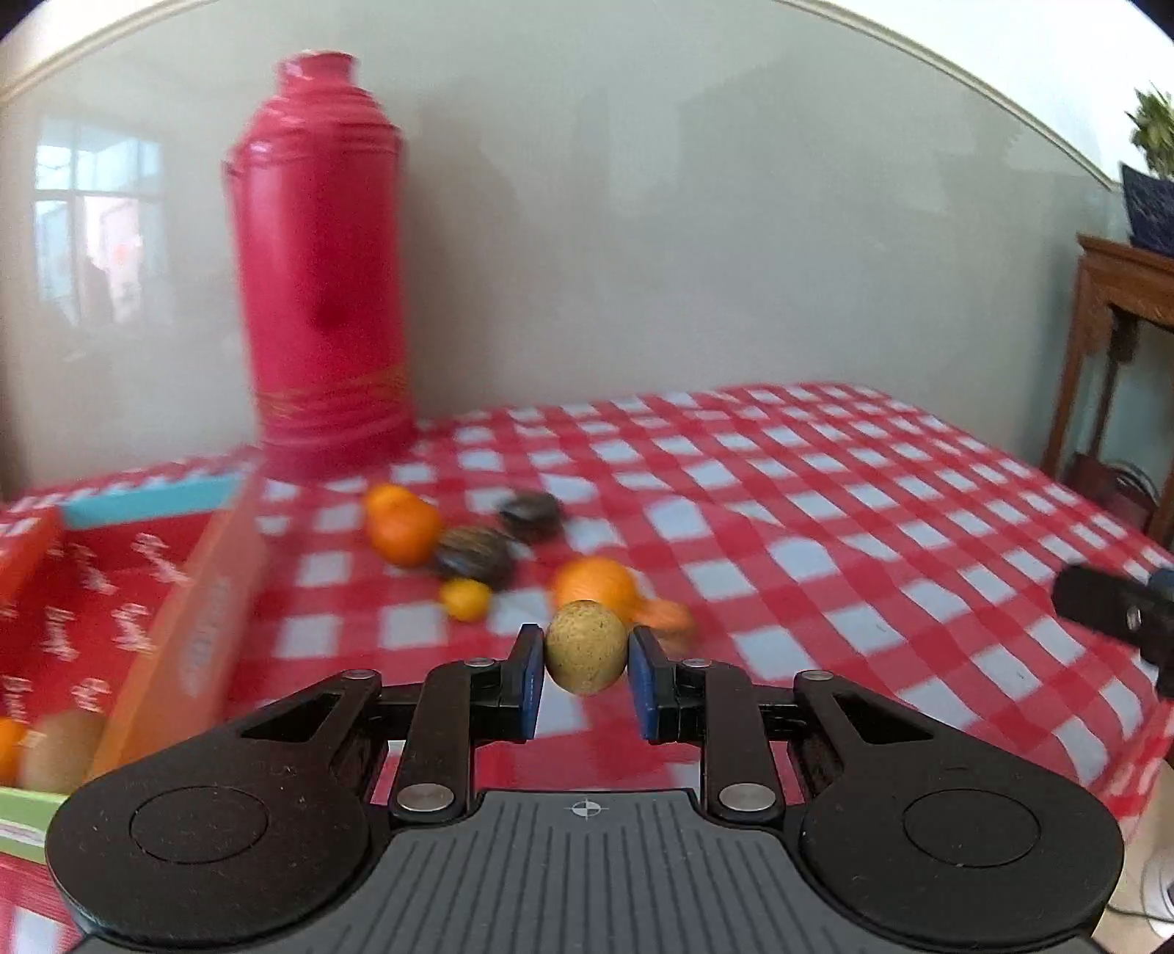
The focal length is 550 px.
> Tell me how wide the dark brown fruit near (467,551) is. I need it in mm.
42
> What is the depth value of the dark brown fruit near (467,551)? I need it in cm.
27.5
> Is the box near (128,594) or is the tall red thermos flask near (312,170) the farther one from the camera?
tall red thermos flask
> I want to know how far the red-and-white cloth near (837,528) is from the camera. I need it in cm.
33.7
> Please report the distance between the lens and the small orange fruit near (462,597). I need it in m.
0.257
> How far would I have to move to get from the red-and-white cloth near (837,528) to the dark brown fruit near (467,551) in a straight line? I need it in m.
0.237
